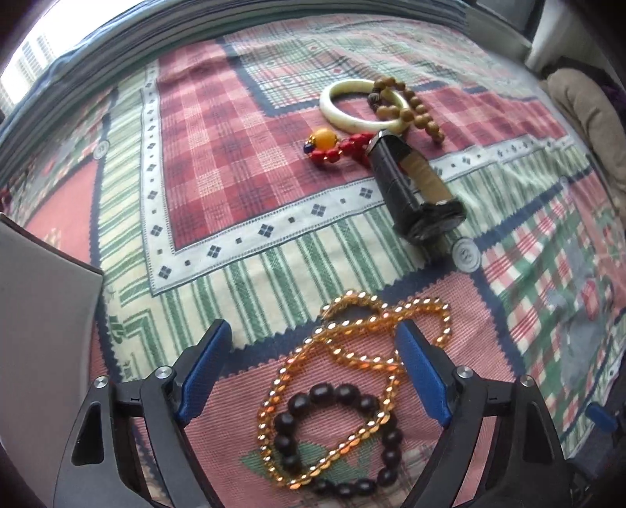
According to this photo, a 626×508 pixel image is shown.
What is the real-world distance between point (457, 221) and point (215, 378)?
146mm

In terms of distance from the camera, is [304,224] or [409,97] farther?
[409,97]

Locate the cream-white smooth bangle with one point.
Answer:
(352, 113)

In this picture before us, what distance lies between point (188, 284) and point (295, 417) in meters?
0.095

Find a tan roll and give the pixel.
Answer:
(415, 188)

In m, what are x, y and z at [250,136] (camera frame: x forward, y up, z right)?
(0.165, 0.095, -0.046)

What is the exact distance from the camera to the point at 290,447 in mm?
96

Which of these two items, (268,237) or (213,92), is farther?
(213,92)

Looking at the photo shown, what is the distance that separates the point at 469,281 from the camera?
0.130 m

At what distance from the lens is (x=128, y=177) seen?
15.4 centimetres

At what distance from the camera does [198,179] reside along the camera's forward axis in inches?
5.97

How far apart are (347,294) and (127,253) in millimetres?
148

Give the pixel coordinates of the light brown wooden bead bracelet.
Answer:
(411, 106)

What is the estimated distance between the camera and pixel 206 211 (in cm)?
14.3

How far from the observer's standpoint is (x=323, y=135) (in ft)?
0.487

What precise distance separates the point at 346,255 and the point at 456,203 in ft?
0.223

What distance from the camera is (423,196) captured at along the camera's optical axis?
145 mm

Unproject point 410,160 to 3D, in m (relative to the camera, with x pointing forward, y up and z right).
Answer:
(0.135, 0.062, 0.063)

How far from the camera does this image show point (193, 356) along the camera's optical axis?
8.1cm
